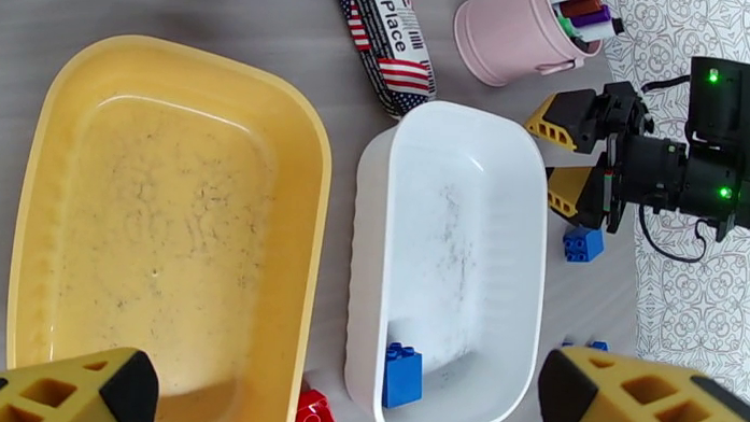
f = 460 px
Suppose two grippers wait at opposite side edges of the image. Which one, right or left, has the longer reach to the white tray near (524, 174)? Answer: left
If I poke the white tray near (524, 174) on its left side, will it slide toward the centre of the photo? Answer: no
